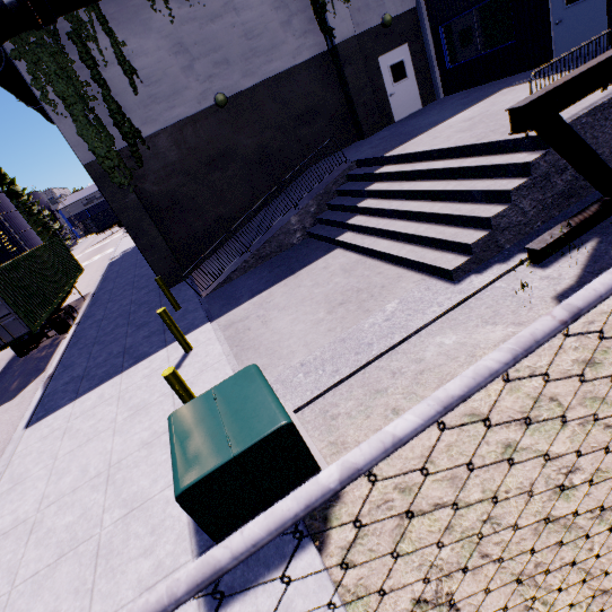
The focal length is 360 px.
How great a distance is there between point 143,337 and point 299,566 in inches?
339

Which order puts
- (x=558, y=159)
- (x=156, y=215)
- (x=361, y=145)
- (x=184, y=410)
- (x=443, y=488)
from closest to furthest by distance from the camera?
(x=443, y=488) → (x=184, y=410) → (x=558, y=159) → (x=156, y=215) → (x=361, y=145)

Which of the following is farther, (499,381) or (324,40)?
(324,40)

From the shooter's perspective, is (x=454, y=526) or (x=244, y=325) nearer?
(x=454, y=526)

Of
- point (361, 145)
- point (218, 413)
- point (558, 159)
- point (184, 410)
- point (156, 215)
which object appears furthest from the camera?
point (361, 145)

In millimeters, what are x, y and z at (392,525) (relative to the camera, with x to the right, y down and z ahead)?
(836, 2151, 3534)

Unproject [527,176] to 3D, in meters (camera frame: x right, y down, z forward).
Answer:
(3.87, -2.26, 6.56)

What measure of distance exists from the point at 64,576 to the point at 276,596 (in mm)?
3025

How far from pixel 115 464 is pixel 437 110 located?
587 inches

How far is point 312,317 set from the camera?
7443mm

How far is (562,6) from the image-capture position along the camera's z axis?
36.0ft

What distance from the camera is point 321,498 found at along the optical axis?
0.56 metres

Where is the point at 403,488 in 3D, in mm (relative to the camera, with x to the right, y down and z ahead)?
(1015, 1918, 3807)

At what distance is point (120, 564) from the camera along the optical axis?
4.16 meters

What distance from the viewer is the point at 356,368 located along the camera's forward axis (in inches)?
220

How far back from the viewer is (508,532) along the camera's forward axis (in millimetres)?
3140

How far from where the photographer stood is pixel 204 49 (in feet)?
40.9

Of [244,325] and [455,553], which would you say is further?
[244,325]

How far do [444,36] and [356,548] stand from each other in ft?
58.4

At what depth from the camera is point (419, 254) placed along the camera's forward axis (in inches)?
290

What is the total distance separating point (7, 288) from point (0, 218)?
2039 inches

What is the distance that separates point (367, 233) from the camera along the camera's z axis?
9.50 meters

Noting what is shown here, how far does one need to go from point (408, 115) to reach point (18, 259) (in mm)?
17413
